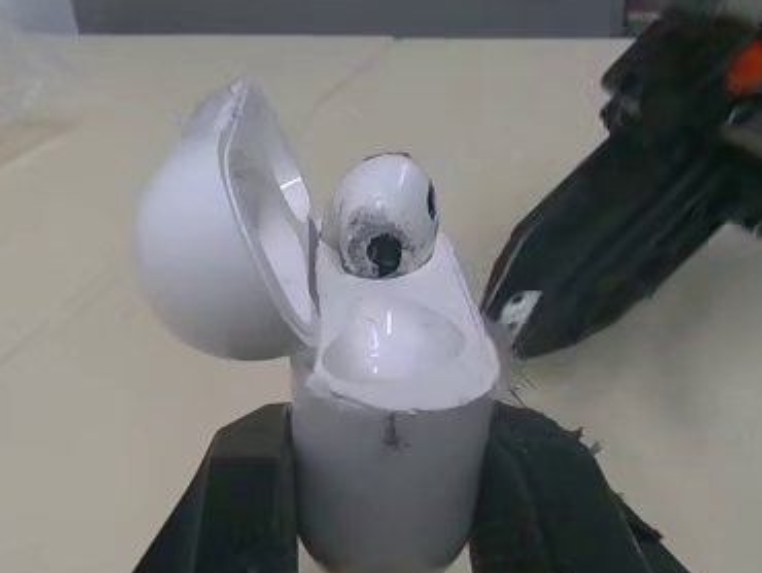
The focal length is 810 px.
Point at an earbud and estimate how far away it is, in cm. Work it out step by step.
Location: (379, 227)
Edges: (328, 216), (435, 216)
Size in pixels = 435 - 328 = 107 px
Physical size ≈ 1.1 cm
Depth = focal length · physical size / size in pixels = 810 · 1.1 / 107 = 8.3 cm
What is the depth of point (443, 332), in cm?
7.9
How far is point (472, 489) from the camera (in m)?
0.082
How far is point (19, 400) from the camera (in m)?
0.280
